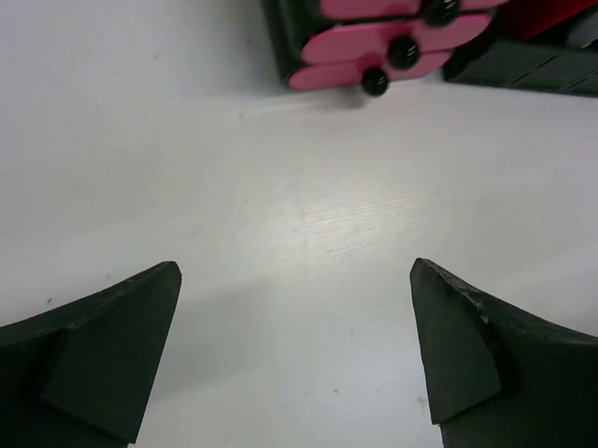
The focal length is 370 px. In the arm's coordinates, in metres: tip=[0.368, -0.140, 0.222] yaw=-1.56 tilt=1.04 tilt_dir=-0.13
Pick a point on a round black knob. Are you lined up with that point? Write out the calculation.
Round black knob: at (404, 49)
Going straight down, the gripper lands at: (247, 276)
Gap right in the picture ≈ 0.123 m
Gap up in the picture ≈ 0.192 m
Picture right, in the arm's axes = (cos(yaw), sin(yaw)) = (cos(-1.56), sin(-1.56)) = (0.011, -1.000)
Picture up, in the arm's axes = (-sin(yaw), cos(yaw)) = (1.000, 0.011)
Move = gap right · picture right + gap up · picture up = 0.123 · (0.011, -1.000) + 0.192 · (1.000, 0.011) = (0.193, -0.121) m
Goal = tip + move = (0.368, -0.140) + (0.193, -0.121) = (0.561, -0.261) m
Distance to move = √(0.193² + (-0.121)²) = 0.228 m
Lined up (within 0.02 m)? 0.228 ≥ 0.02, so no
